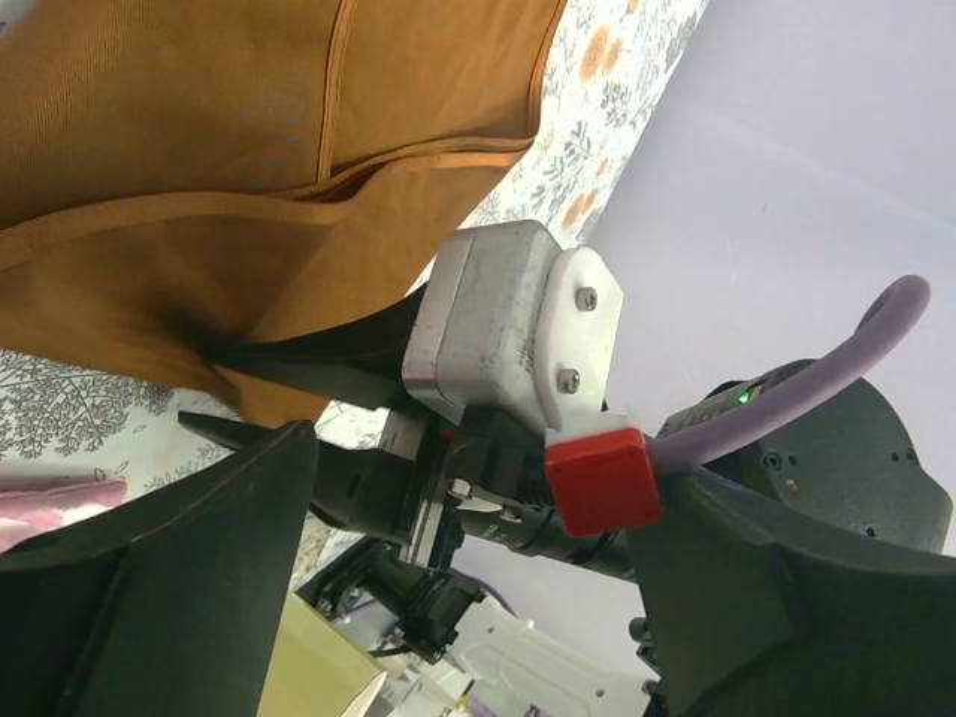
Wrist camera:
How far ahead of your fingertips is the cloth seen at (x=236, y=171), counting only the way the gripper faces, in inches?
approximately 3.9 inches
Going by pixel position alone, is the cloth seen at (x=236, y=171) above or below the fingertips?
above
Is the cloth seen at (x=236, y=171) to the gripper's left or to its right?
left
